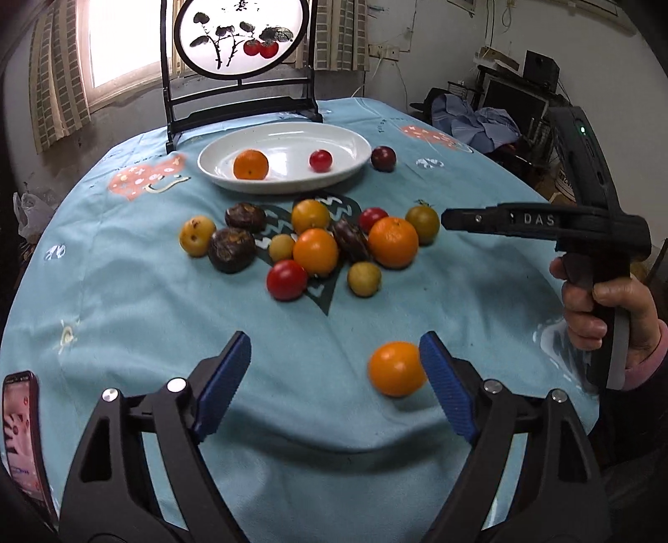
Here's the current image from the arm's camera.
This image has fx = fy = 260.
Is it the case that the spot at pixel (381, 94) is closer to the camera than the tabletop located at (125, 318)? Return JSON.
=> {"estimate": false}
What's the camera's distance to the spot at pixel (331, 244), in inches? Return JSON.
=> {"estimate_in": 8.1}
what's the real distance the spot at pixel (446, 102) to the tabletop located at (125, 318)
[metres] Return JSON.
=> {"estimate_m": 1.410}
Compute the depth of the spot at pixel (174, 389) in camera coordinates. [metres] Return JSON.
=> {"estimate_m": 0.065}
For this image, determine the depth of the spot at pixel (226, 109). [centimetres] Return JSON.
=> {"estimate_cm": 47.7}
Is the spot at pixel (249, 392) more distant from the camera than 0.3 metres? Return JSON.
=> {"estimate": false}
